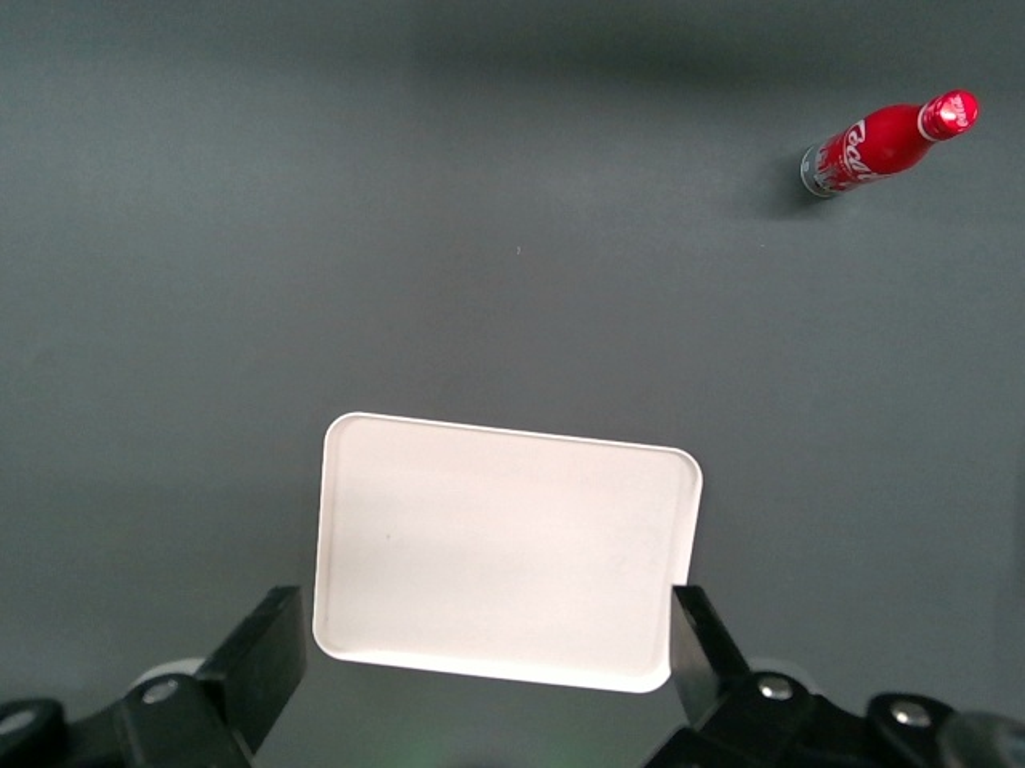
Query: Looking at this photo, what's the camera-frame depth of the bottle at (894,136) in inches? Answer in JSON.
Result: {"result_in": 17.3}
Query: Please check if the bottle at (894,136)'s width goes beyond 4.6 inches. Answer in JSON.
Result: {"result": false}
